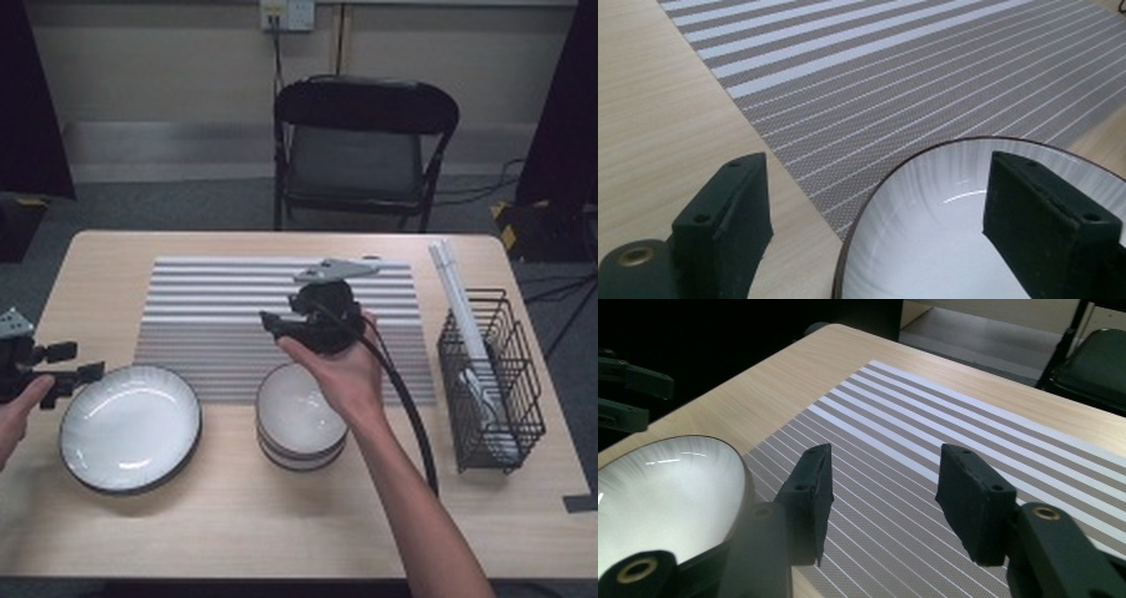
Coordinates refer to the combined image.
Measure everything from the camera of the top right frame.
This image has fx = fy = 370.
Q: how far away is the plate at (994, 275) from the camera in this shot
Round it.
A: 19cm
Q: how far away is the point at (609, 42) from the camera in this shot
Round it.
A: 25cm
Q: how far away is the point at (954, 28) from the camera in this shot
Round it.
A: 36cm
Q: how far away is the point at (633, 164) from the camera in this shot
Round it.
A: 20cm
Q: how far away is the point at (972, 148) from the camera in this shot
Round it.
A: 20cm
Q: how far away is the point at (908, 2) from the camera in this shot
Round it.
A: 38cm
